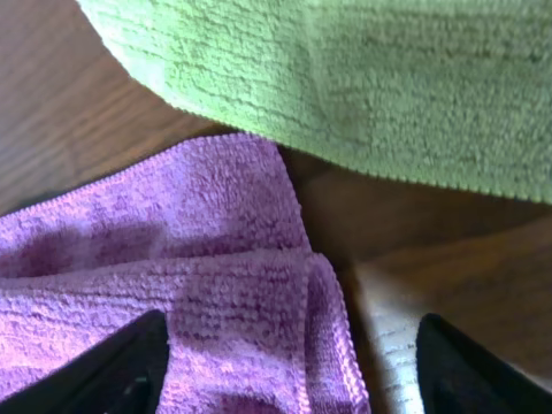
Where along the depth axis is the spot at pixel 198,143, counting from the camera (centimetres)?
12.8 cm.
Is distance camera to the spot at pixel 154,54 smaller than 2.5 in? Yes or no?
No.
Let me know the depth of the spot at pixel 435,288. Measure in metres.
0.104 m.
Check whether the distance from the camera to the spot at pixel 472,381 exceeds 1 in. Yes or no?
Yes.
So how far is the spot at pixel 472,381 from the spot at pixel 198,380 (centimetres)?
8.0 cm.
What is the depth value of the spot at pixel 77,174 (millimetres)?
163 mm.
